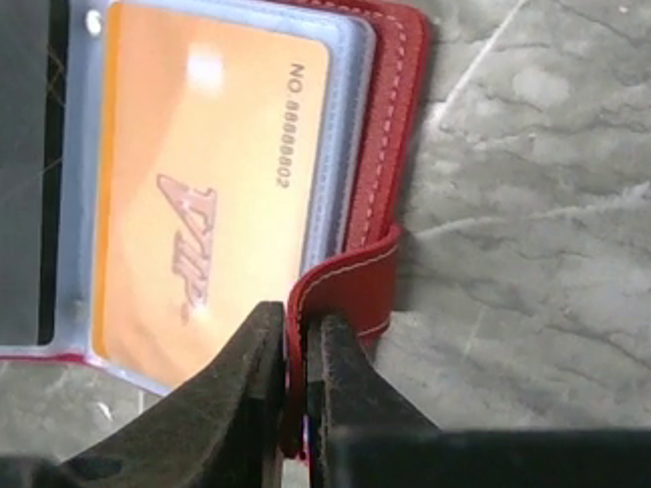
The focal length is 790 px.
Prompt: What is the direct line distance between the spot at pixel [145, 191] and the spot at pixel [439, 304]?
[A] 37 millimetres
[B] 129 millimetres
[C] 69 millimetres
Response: C

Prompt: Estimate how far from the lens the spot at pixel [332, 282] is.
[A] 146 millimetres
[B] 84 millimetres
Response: A

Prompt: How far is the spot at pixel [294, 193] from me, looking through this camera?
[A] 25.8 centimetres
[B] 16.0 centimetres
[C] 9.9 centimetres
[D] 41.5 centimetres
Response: B

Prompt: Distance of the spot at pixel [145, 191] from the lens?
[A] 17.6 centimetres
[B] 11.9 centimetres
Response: A

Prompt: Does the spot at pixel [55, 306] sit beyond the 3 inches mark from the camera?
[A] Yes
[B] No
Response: A

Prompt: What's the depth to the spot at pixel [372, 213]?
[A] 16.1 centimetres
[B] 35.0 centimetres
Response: A

